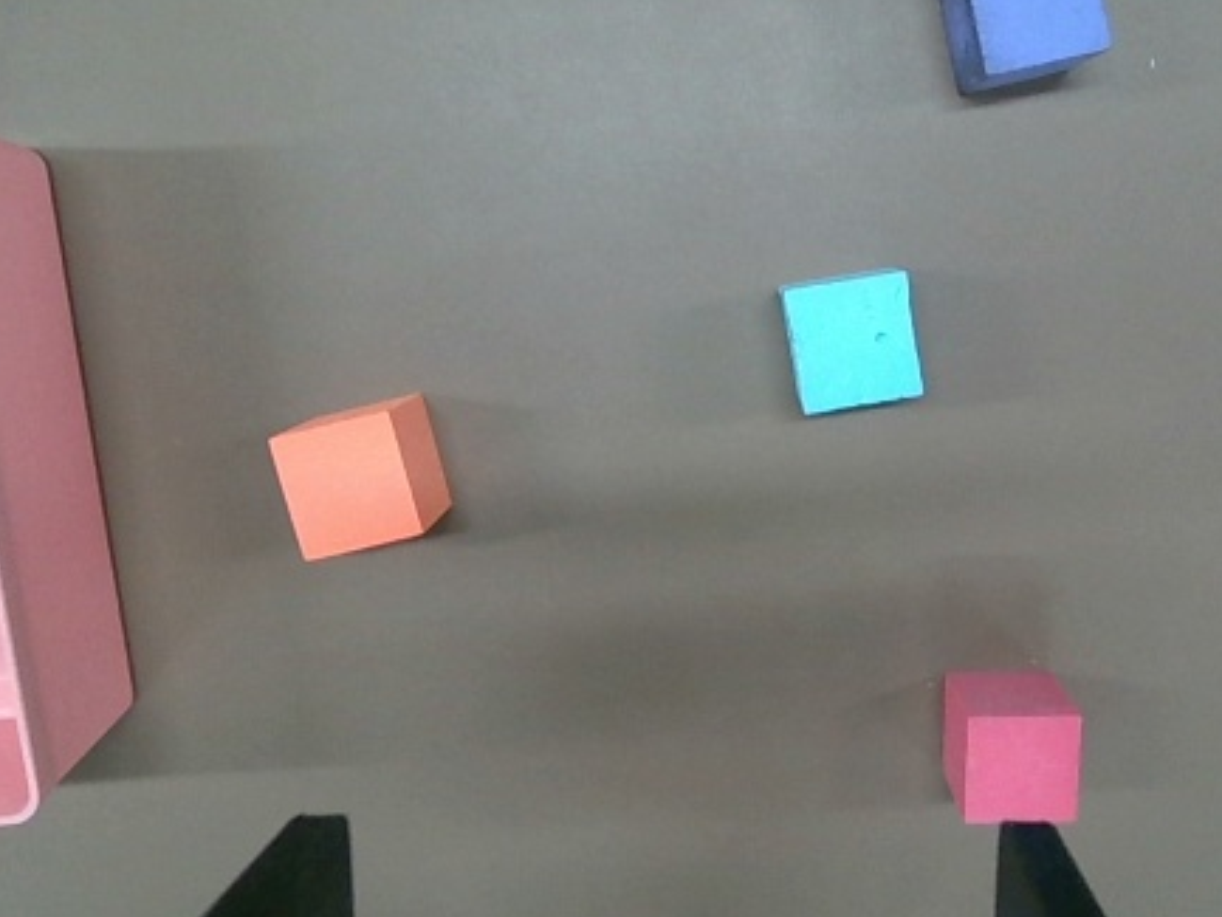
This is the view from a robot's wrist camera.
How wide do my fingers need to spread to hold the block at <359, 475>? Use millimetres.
76 mm
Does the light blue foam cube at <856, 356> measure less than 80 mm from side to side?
yes
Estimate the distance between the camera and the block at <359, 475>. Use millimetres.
520 mm
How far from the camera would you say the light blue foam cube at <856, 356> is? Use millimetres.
513 mm
